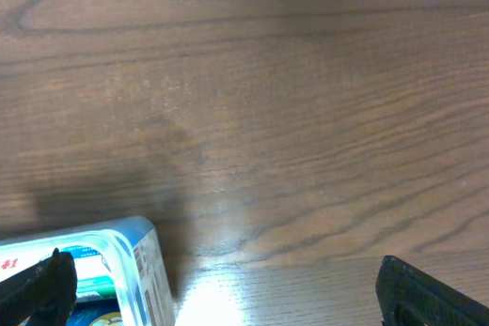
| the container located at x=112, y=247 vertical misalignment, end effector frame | down 5.0 cm |
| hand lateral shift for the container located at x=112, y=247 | left 6.9 cm |
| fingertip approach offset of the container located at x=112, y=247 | 7.5 cm |
